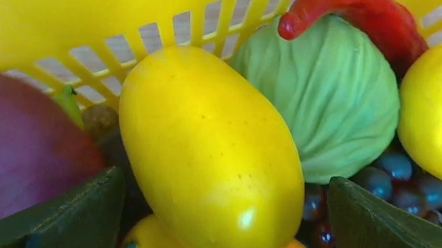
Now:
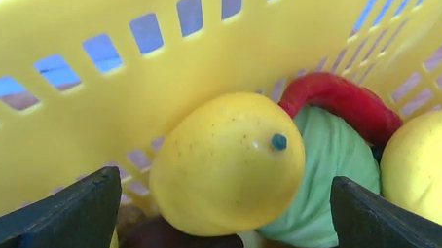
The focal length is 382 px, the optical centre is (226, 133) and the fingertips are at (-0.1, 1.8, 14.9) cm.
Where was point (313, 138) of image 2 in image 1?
[332, 57]
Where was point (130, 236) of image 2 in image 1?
[105, 144]
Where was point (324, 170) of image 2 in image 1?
[342, 97]
